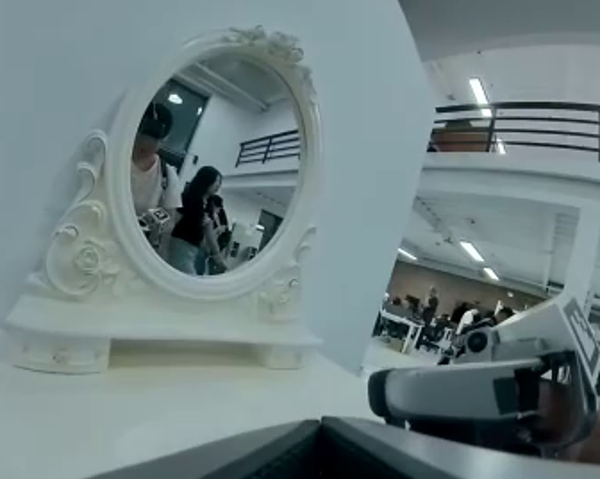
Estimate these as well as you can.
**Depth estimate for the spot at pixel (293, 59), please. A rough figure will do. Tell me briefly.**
Approximately 679 millimetres.

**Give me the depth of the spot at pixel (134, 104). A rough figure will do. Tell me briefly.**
It's about 491 millimetres away.

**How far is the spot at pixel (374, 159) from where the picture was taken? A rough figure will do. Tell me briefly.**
Close to 1019 millimetres.

